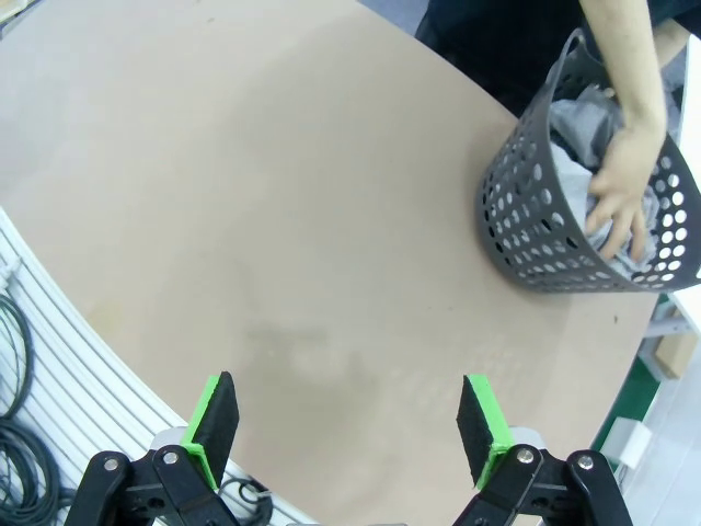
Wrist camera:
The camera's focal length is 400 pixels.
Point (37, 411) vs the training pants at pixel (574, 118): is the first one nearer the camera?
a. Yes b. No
b
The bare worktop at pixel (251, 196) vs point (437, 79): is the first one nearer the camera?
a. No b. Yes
b
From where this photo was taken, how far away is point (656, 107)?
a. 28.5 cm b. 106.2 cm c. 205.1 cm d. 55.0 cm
a
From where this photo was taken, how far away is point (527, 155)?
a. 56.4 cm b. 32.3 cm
b
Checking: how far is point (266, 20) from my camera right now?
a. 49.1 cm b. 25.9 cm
a
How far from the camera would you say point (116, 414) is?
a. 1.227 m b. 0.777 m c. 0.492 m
c
